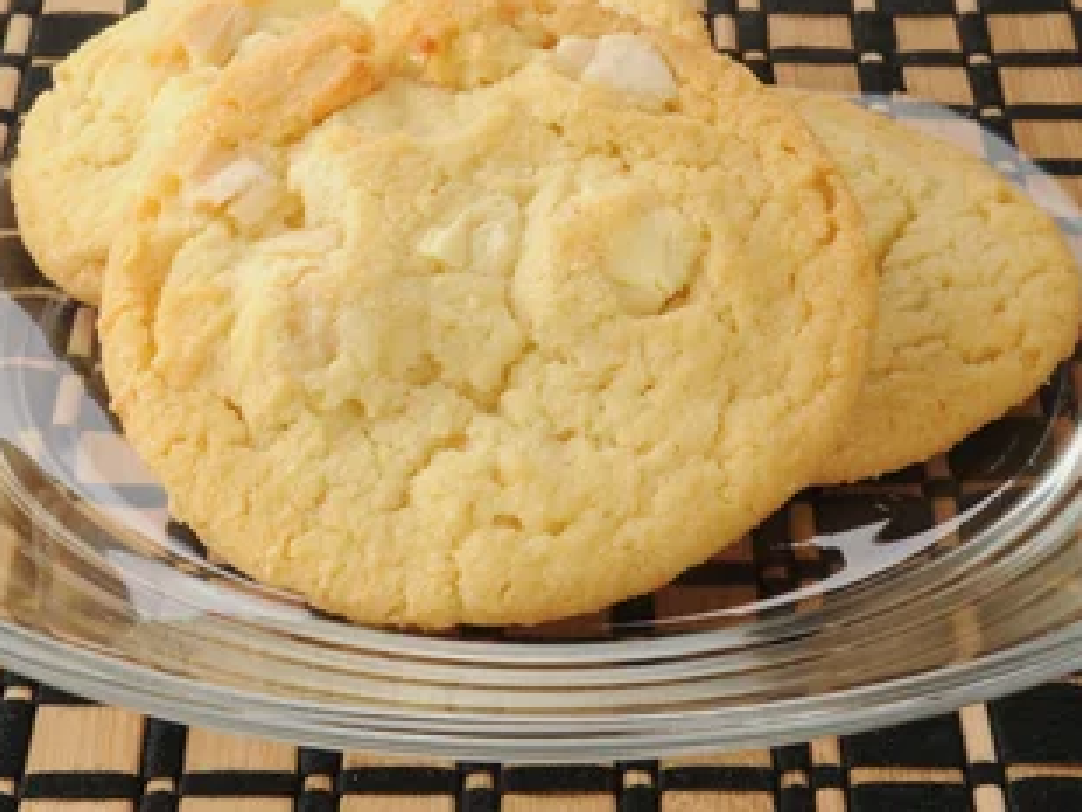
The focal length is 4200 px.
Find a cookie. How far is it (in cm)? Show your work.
Location: (484, 309)
Opposite edges: (106, 344), (870, 274)
Apparent span = √((870 - 106)² + (344 - 274)²) = 767 px
Physical span ≈ 8.1 cm
Depth = focal length × physical span / apparent span = 4200 × 8.1 / 767 = 44.4 cm
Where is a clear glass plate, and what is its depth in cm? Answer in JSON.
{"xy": [775, 631], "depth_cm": 43.7}
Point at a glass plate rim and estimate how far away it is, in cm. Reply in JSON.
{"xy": [604, 726], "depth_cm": 40.8}
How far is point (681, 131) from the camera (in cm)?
45.9
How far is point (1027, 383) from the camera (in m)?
0.463
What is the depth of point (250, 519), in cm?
43.2
